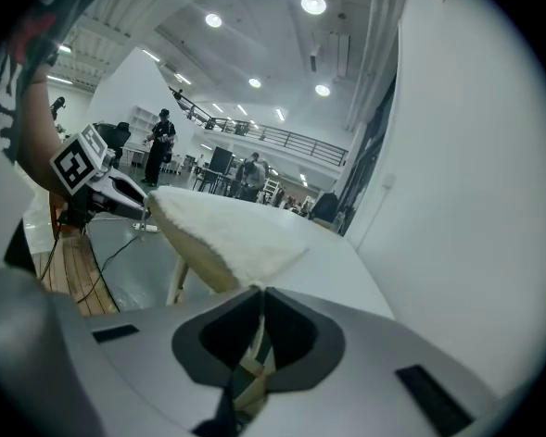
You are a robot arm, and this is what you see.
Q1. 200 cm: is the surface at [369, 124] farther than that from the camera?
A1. yes

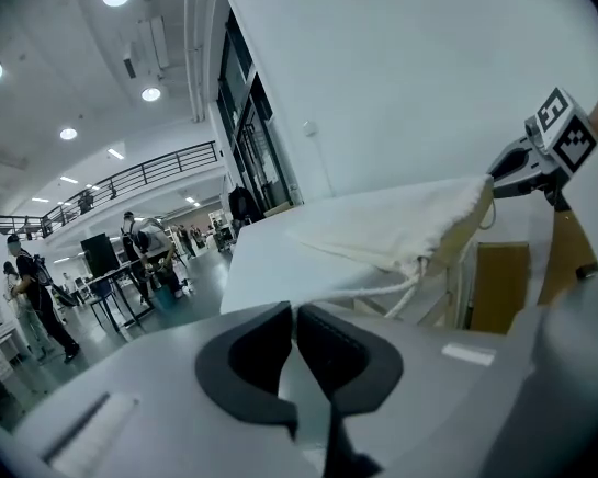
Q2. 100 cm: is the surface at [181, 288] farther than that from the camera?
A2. yes

